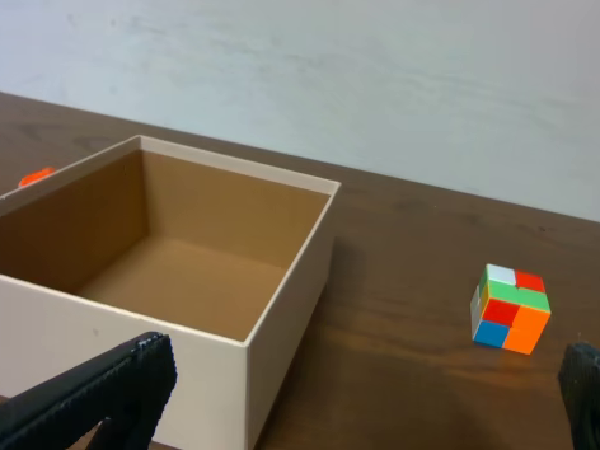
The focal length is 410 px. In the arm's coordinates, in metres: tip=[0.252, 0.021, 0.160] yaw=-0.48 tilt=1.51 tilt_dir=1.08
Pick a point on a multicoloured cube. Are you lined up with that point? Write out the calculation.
Multicoloured cube: at (510, 301)
Where the gripper would land, going straight down: below the picture
Error right in the picture: about 0.130 m
Error up in the picture: about 0.188 m
Picture right, in the arm's axes = (cos(yaw), sin(yaw)) = (cos(-0.48), sin(-0.48)) = (0.887, -0.462)
Picture up, in the arm's axes = (-sin(yaw), cos(yaw)) = (0.462, 0.887)
Move = error right * picture right + error up * picture up = 0.130 * (0.887, -0.462) + 0.188 * (0.462, 0.887) = (0.202, 0.107) m
New position = tip + move = (0.252, 0.021) + (0.202, 0.107) = (0.454, 0.128) m
Length of the move = sqrt(0.202^2 + 0.107^2) = 0.229 m
Lined up (within 0.02 m)? 0.229 >= 0.02, so no
